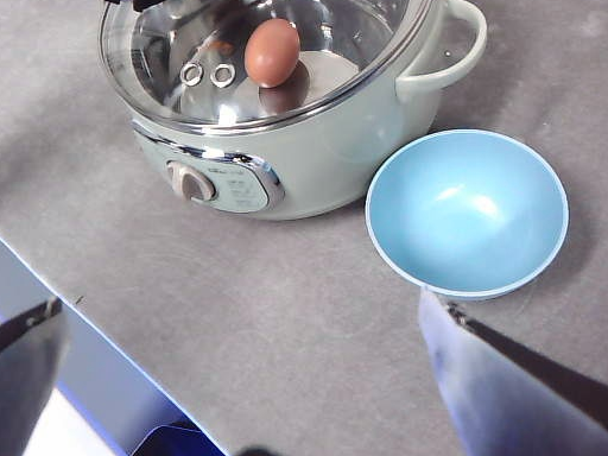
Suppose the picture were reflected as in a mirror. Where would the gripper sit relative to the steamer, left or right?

Right.

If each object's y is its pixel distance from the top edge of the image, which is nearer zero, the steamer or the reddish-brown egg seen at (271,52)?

The reddish-brown egg.

